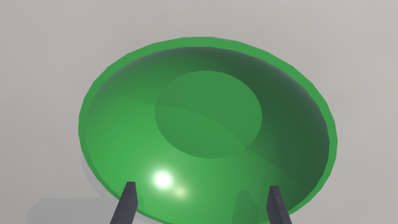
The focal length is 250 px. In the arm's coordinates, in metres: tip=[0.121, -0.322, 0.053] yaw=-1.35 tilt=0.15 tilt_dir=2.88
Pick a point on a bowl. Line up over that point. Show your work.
Bowl: pixel (207, 131)
Where the gripper would land: (207, 148)
Error right in the picture ≈ 0.000 m
Error up in the picture ≈ 0.013 m
Picture right, in the arm's axes = (cos(yaw), sin(yaw)) = (cos(-1.35), sin(-1.35)) = (0.219, -0.976)
Picture up, in the arm's axes = (-sin(yaw), cos(yaw)) = (0.976, 0.219)
Move = error right · picture right + error up · picture up = 0.000 · (0.219, -0.976) + 0.013 · (0.976, 0.219) = (0.013, 0.003) m
New position = tip + move = (0.121, -0.322) + (0.013, 0.003) = (0.134, -0.319) m
Distance to move = √(0.013² + 0.003²) = 0.013 m
Already lined up (within 0.02 m)? 0.013 < 0.02, so yes
